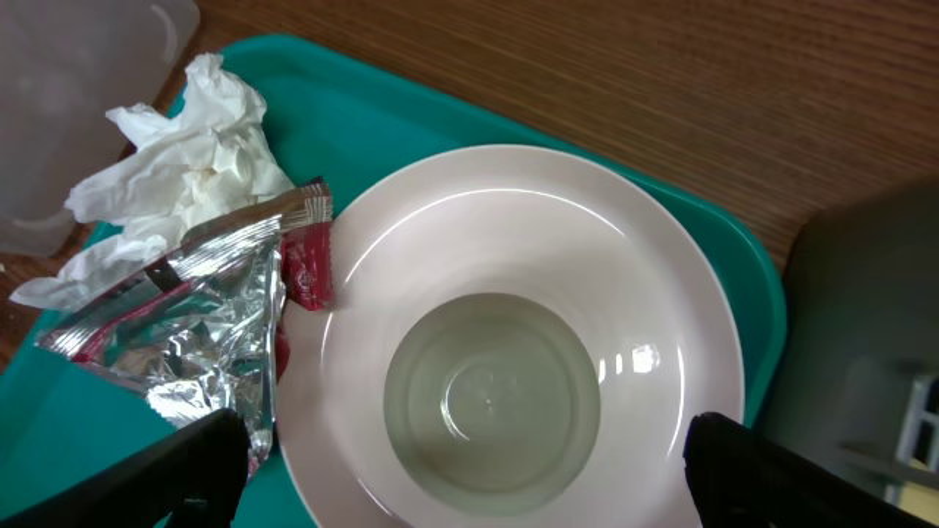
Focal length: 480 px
1. Measuring x from the photo's centre, increasing to the right, is the foil wrapper's horizontal error negative or positive?
negative
2. If the gripper closed right now aiming at the foil wrapper, on which side of the gripper, from the camera's view, would the foil wrapper be left behind, right or left?
left
